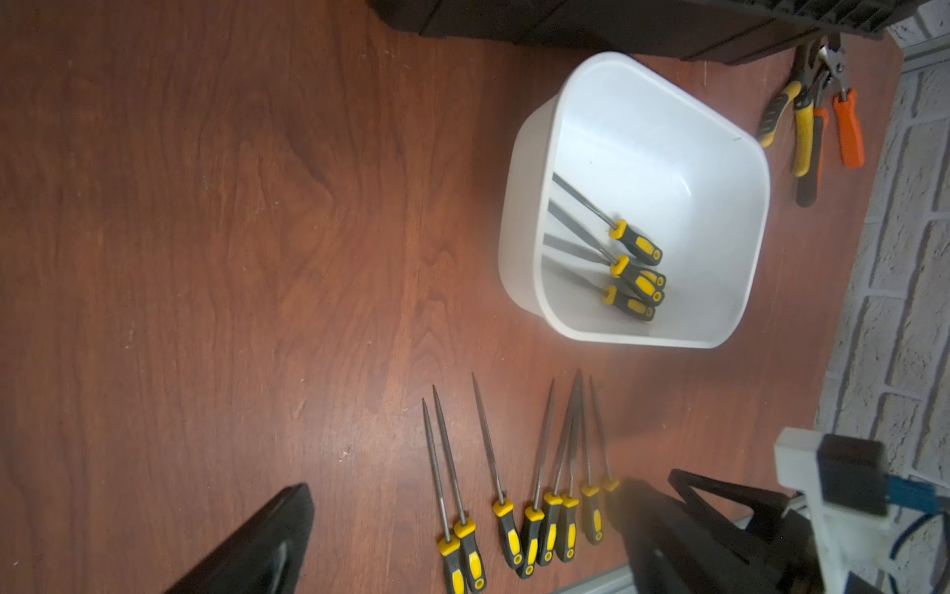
[request] Q: how far are the fingertips from the white tub at (641, 144), in centimetres?
[reply] 30.6 cm
